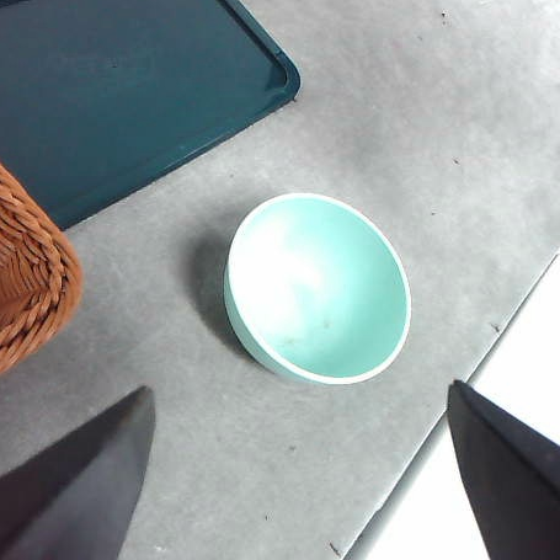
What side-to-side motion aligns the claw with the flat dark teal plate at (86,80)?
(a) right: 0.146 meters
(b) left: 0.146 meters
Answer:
b
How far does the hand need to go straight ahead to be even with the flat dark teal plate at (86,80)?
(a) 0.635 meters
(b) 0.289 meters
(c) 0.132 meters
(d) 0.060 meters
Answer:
b
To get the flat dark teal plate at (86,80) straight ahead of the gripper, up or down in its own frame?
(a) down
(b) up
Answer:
b
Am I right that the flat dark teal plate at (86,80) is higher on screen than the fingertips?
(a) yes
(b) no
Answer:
a
